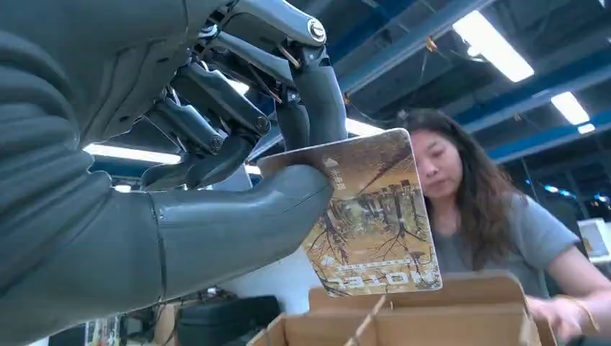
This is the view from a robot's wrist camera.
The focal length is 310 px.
nearer to lens (the point at (386, 302) / the point at (495, 298)): point at (495, 298)
which nearer the point at (445, 318) vs the point at (386, 311): point at (445, 318)
the point at (413, 329) distance from viewpoint (millimetres): 190
